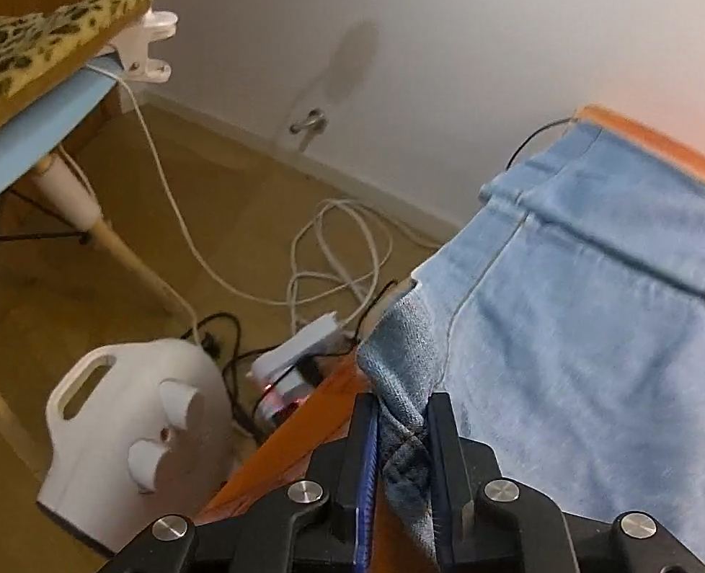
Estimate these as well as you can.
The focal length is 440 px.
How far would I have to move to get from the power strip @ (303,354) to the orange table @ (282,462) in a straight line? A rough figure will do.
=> 35 cm
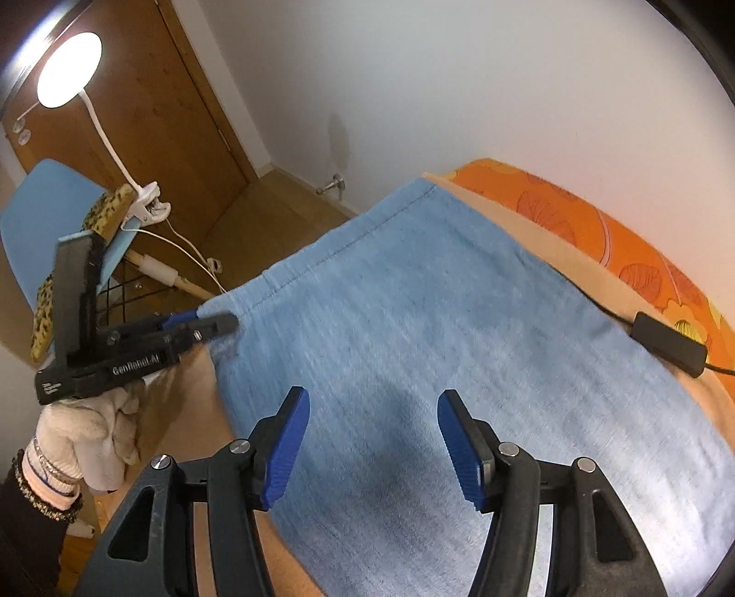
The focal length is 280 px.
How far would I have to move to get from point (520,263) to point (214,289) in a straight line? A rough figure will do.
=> 87 cm
